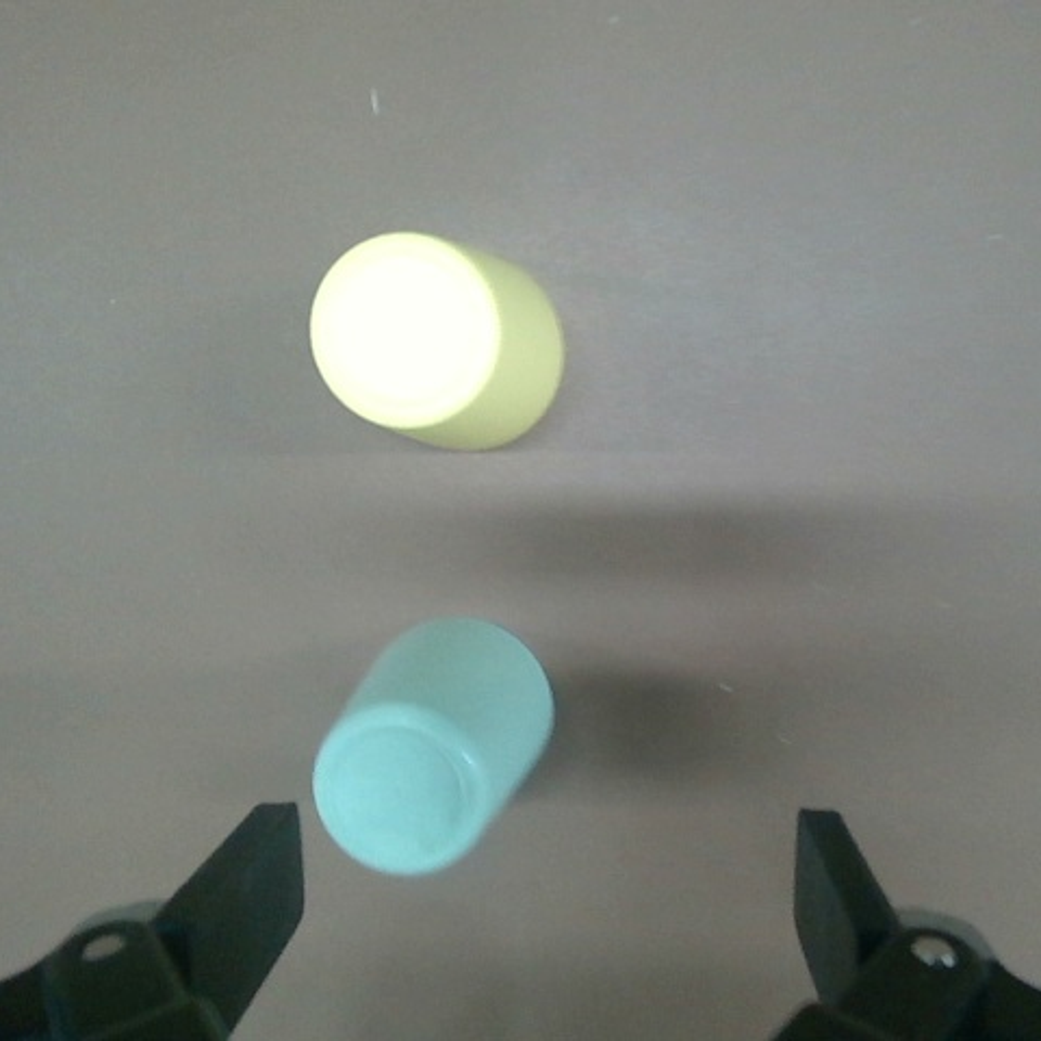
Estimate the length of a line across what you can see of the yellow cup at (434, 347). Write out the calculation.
Real size ≈ 5.7 cm
Endpoints: (406, 433), (467, 247)
Apparent size = sqrt((467 - 406)^2 + (433 - 247)^2) = 196 px
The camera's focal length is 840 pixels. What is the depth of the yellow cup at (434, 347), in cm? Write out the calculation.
Distance = focal length * real size / apparent size = 840 * 5.7 / 196 = 24.4 cm
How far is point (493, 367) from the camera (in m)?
0.25
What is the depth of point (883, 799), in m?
0.34
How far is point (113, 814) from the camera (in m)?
0.36
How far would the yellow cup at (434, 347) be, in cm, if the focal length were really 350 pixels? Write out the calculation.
Distance = focal length * real size / apparent size = 350 * 5.7 / 196 = 10.2 cm
